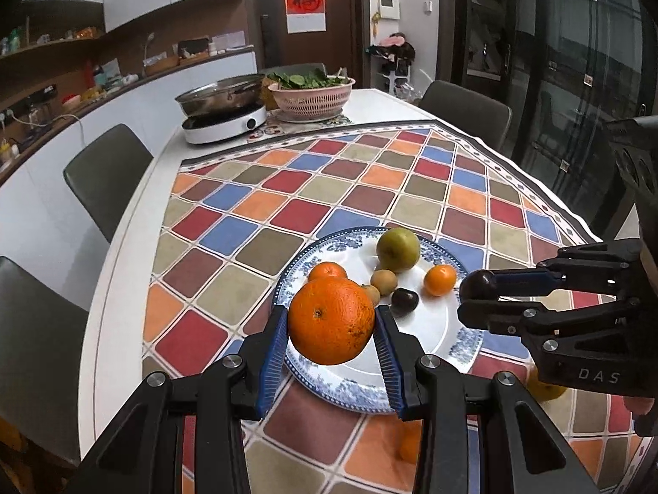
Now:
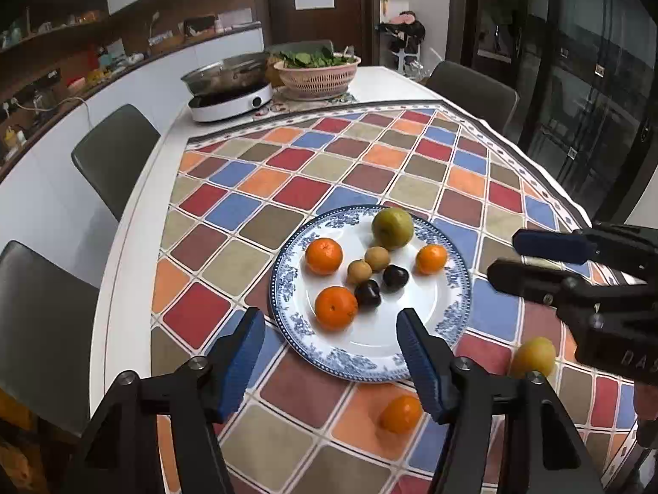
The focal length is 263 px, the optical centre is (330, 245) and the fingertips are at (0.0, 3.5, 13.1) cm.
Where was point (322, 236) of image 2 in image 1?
[324, 260]
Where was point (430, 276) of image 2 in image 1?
[440, 298]
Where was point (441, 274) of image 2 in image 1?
[451, 295]
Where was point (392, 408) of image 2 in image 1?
[409, 438]
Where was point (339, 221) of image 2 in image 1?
[341, 244]
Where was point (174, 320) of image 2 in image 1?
[167, 350]
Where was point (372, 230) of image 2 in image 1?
[377, 252]
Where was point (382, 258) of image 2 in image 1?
[390, 281]
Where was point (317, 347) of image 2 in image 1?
[325, 379]
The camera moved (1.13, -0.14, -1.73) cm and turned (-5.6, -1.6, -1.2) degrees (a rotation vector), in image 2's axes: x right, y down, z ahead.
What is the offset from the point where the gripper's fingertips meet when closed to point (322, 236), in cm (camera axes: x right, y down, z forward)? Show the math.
In image 1: (324, 260)
Lens distortion: small
With the camera's turn undone = (324, 260) rotated by (5.6, 1.6, 1.2) degrees = (331, 234)
Disparity in x = 331 − 322 = 9 px, too small to triangulate
Depth ≈ 31.9 cm
Right of the camera = (x − centre x) × depth / focal length = (322 − 330) × 31.9 / 263 = -1.0 cm
Down from the camera = (y − centre y) × depth / focal length = (236 − 245) × 31.9 / 263 = -1.1 cm
Offset = (right, down, depth) − fingertips = (-1.0, -1.1, 31.9) − (0.0, 3.5, 13.1) = (-1.0, -4.6, 18.8) cm
Would closing now pinch that exact spot? no
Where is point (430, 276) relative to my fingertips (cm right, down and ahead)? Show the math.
In image 1: (440, 298)
Lens distortion: too large to triangulate
Depth ≈ 28.1 cm
Right of the camera ≈ 11.3 cm
Down from the camera ≈ 3.5 cm
Offset = (right, down, depth) − fingertips = (11.3, 3.5, 28.1) − (0.0, 3.5, 13.1) = (11.3, 0.0, 15.0) cm
Would closing now pinch that exact spot? no
